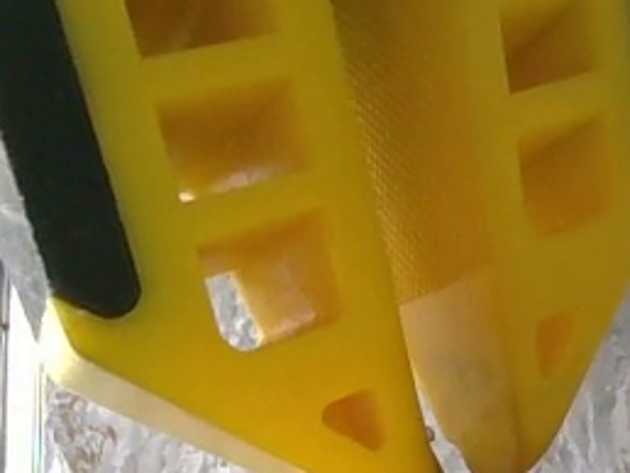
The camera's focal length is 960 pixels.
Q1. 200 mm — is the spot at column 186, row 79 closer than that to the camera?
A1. yes

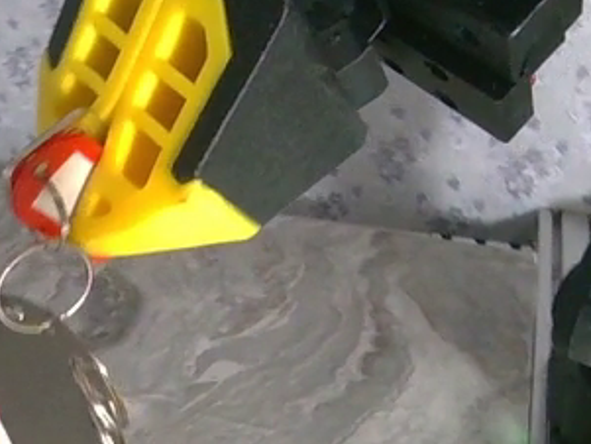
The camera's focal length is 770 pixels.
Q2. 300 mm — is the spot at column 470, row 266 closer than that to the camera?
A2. no

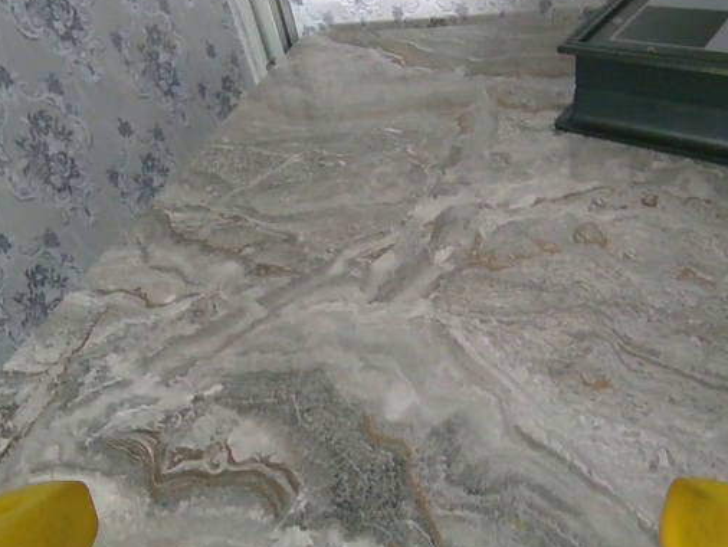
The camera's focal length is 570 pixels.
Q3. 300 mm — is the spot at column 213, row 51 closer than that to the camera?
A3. no

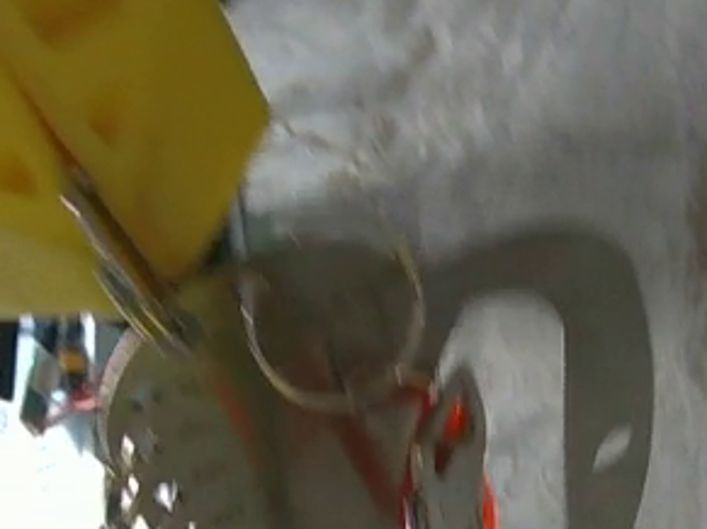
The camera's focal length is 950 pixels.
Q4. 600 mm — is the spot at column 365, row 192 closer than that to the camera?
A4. yes

